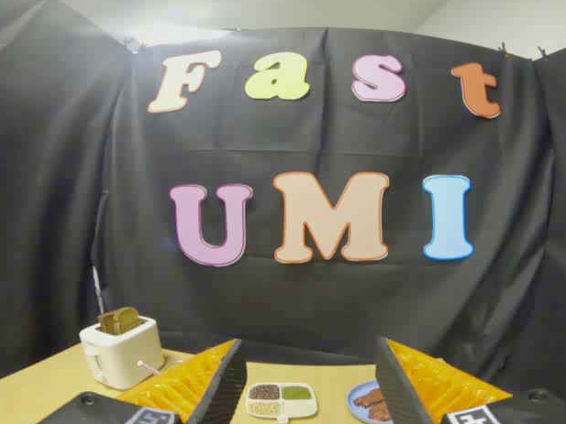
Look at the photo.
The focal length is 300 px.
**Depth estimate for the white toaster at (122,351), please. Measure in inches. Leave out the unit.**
21.0

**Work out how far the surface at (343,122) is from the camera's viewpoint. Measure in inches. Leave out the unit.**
36.0

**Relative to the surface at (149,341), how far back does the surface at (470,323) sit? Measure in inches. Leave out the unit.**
4.6

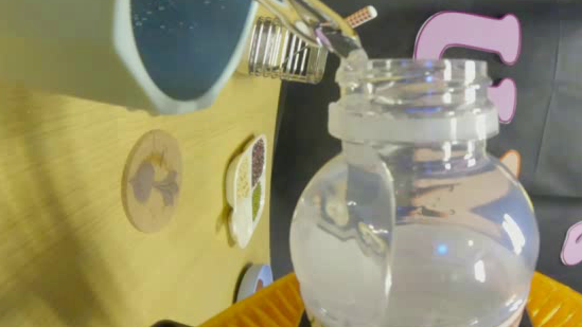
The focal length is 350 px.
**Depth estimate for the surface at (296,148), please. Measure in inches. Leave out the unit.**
32.6

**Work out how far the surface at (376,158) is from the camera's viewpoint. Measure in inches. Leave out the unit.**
3.0

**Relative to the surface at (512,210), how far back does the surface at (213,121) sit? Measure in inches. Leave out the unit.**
10.5

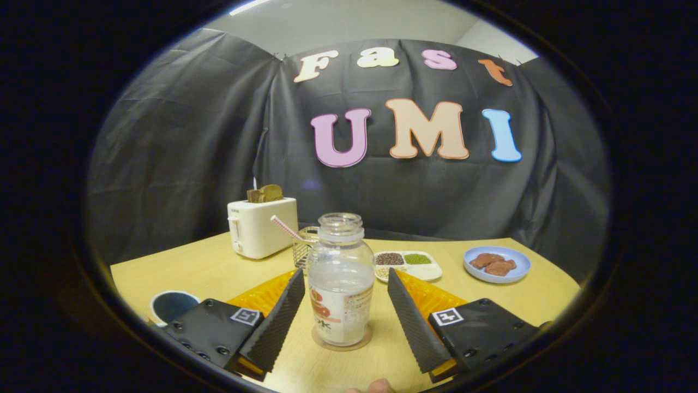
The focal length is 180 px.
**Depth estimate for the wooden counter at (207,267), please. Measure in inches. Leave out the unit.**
12.2

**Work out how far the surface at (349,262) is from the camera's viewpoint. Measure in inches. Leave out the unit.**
5.0

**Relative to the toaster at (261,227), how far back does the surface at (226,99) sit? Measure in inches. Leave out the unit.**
8.8

